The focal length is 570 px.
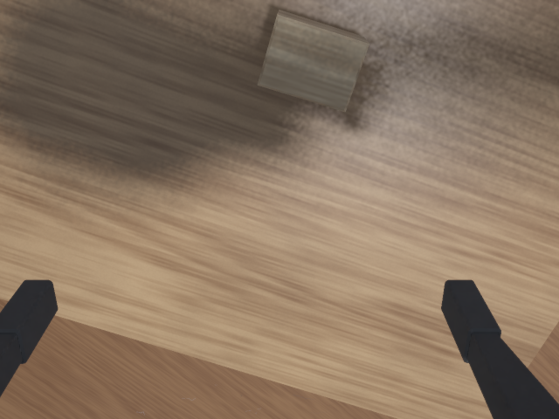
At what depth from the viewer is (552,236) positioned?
0.832ft

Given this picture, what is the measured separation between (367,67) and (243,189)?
0.073 meters

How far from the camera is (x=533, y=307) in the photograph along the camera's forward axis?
0.269 metres

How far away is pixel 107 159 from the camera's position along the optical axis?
0.808 feet

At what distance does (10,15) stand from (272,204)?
0.421 feet

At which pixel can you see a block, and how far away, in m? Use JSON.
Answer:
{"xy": [313, 61], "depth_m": 0.205}

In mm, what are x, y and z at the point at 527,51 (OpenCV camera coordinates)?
(97, -62, 222)

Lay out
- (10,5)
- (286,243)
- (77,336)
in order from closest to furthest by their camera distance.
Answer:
1. (10,5)
2. (286,243)
3. (77,336)

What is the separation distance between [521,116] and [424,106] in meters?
0.040

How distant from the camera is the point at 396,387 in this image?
0.291 meters

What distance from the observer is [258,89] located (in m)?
0.232

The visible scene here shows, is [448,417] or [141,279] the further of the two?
[448,417]

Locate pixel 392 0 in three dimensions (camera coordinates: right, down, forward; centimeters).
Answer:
(4.3, -7.9, 21.6)

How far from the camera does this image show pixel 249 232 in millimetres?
258

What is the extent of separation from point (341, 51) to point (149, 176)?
0.329ft

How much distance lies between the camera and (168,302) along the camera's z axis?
27.5cm

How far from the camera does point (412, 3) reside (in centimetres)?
21.7
